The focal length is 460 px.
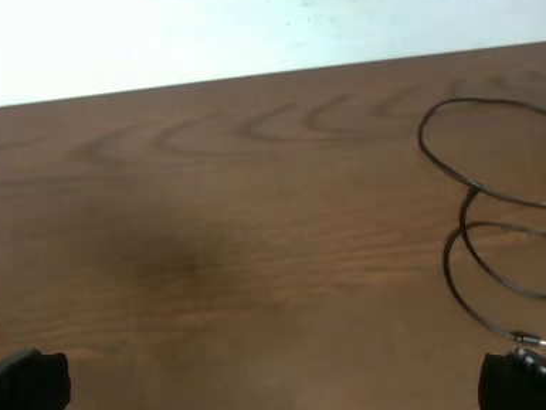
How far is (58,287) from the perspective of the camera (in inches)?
18.40

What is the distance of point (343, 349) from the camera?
0.46 meters

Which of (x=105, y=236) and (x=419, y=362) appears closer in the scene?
(x=419, y=362)

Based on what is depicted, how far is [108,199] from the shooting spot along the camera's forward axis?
53.4 cm

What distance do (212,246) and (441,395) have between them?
0.28 m

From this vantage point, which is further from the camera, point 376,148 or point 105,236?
point 376,148

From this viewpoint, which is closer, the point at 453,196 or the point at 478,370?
the point at 478,370

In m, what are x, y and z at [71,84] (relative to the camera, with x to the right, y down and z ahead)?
(-0.262, -0.157, 0.603)

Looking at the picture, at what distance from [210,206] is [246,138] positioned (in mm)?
117

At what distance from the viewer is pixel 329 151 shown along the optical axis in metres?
0.61

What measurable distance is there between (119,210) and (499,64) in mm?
645

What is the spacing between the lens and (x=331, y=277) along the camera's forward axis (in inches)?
20.01

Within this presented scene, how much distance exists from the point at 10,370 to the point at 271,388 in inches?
15.17

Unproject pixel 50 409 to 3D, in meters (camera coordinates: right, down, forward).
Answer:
(-0.043, 0.040, 0.089)

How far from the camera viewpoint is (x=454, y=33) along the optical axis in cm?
73.3

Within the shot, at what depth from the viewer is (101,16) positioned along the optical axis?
1.774ft

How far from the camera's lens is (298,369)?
44.6 cm

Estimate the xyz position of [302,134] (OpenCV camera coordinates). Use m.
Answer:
(0.040, -0.095, 0.624)

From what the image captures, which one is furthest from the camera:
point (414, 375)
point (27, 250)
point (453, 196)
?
point (453, 196)

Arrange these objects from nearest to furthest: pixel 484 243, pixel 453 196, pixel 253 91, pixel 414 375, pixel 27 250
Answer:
pixel 414 375
pixel 27 250
pixel 484 243
pixel 453 196
pixel 253 91

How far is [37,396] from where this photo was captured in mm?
84

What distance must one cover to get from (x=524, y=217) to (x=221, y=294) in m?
0.40

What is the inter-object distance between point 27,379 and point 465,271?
52.6 centimetres
